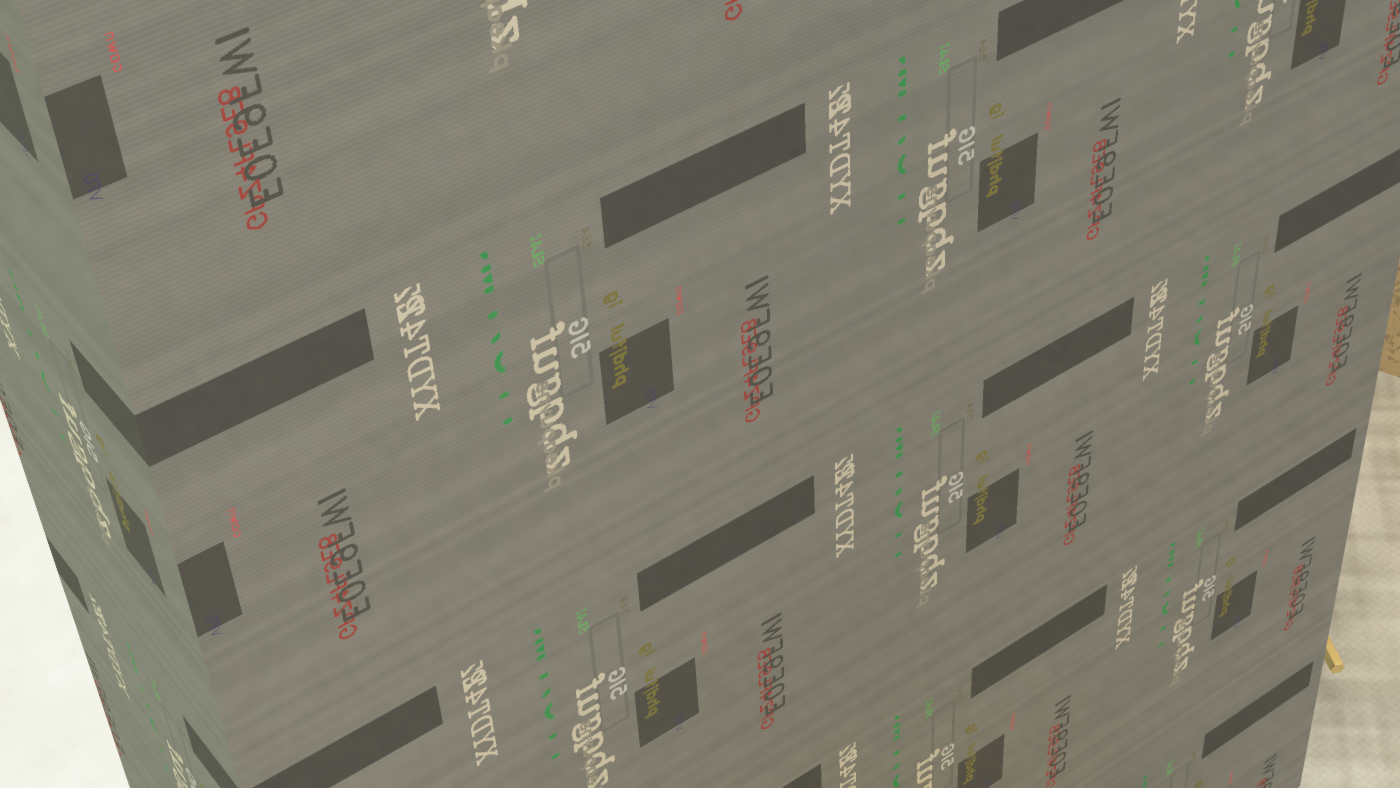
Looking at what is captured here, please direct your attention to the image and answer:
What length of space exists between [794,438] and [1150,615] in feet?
0.37

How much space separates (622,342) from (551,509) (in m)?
0.02

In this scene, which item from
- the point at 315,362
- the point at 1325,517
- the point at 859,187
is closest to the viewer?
the point at 315,362

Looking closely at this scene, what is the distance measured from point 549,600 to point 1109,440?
0.342 feet

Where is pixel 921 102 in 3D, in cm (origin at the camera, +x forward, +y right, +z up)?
(28.0, 2.7, 3.6)

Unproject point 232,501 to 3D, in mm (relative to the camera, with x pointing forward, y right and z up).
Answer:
(244, -50, -12)

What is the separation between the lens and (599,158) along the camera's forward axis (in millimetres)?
251

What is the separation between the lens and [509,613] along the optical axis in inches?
11.10

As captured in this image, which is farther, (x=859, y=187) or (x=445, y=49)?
(x=859, y=187)

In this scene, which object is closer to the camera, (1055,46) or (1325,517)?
(1055,46)

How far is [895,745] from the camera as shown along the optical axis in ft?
1.17

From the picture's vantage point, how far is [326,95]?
8.82 inches

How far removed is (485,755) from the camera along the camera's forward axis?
11.56 inches

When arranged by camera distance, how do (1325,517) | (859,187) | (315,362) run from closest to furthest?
1. (315,362)
2. (859,187)
3. (1325,517)

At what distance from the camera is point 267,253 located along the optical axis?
0.23m

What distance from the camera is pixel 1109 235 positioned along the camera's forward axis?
319 millimetres

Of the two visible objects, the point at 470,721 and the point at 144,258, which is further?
the point at 470,721

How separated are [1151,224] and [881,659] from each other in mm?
76

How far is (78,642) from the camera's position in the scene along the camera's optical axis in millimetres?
1448

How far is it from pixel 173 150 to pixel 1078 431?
0.17 m

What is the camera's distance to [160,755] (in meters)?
0.30

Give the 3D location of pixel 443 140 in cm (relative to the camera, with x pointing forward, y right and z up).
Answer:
(23.6, -2.7, 2.6)

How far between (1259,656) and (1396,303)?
0.16 meters
